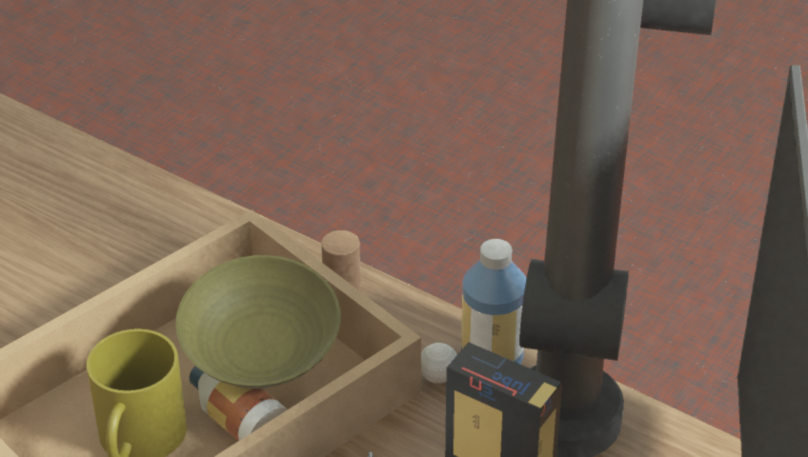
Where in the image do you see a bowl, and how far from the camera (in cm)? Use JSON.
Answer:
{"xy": [258, 321], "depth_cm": 168.5}

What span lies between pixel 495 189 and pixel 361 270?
1316mm

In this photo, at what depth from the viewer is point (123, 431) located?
1599 mm

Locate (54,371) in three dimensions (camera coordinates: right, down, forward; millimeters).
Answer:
(-342, 140, 1691)

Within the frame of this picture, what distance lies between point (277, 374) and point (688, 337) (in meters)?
1.33

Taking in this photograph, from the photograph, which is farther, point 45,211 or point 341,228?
point 341,228

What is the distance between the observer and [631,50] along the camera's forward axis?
1.43m

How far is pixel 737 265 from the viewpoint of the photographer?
9.742 feet

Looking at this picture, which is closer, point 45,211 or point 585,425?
point 585,425

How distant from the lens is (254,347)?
166.4 cm

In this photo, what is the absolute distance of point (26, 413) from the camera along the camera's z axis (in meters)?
1.68

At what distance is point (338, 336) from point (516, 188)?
1.42 meters

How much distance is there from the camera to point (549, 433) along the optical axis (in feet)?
4.88

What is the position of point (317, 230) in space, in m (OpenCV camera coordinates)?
(-0.152, 0.004, 3.045)

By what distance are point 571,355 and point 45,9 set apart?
228.8 centimetres

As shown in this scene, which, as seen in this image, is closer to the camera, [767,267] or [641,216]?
[767,267]

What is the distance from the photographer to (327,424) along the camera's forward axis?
5.287ft

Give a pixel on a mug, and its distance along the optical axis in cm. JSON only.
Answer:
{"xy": [138, 411], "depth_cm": 158.2}

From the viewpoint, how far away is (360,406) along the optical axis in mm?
1636
